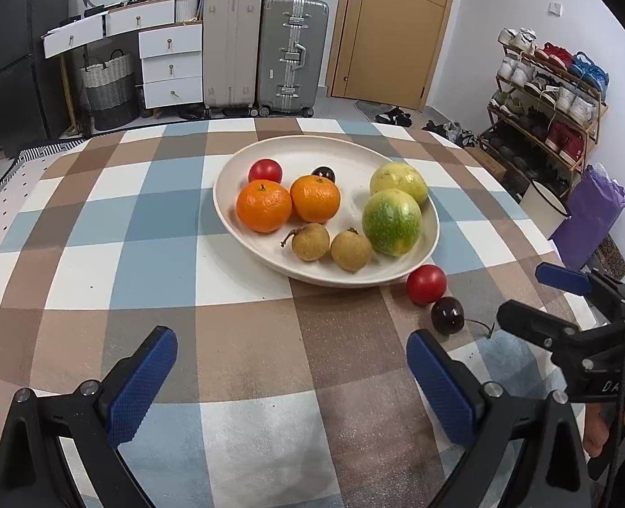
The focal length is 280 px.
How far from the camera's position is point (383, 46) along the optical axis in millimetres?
1739

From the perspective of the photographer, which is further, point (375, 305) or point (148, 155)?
point (148, 155)

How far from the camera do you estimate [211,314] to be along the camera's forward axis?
0.169 metres

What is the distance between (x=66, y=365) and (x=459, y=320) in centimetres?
27.0

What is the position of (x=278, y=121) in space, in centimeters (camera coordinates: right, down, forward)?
(-4.8, -19.5, 37.5)

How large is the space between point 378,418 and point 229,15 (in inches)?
64.13

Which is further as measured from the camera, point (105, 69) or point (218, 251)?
point (105, 69)

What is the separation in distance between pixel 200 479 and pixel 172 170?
0.934 ft

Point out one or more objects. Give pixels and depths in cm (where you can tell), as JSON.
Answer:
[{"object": "shoe rack", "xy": [550, 101]}, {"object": "cream oval plate", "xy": [355, 159], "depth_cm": 29.9}, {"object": "dark cherry", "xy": [447, 315], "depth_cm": 17.0}, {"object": "red tomato", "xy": [265, 170], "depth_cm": 23.0}]

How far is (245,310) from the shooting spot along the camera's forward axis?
0.176 meters

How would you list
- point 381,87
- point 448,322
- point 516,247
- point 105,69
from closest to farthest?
point 448,322 → point 516,247 → point 105,69 → point 381,87

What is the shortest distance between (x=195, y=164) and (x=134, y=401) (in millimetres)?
270

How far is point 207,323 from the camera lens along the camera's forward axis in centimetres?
16.4

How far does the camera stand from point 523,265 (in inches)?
10.09

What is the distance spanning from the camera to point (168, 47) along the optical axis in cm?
101.7

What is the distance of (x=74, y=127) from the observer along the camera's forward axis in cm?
120.7

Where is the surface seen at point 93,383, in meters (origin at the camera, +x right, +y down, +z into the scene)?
(-0.066, 0.040, 0.058)

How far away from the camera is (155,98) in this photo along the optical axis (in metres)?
1.235
